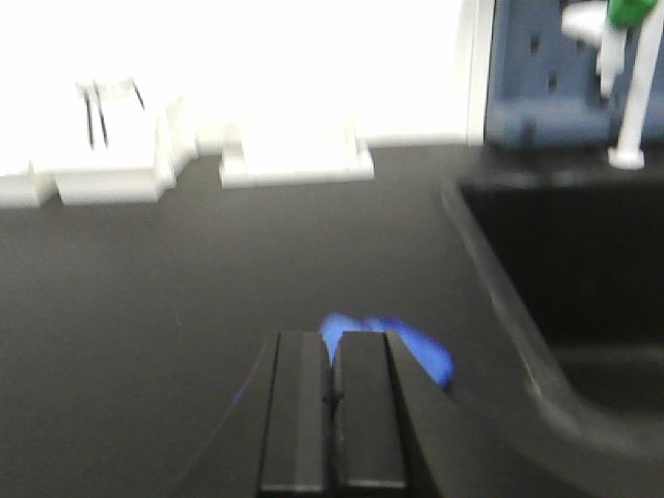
viewer distance to the spot at (463, 311) ... 16.9 inches
camera range to the spot at (148, 342) ... 16.2 inches
range to the spot at (43, 379) ... 14.9 inches
the spot at (328, 165) ↔ the spot at (346, 84) distance ... 6.8 inches
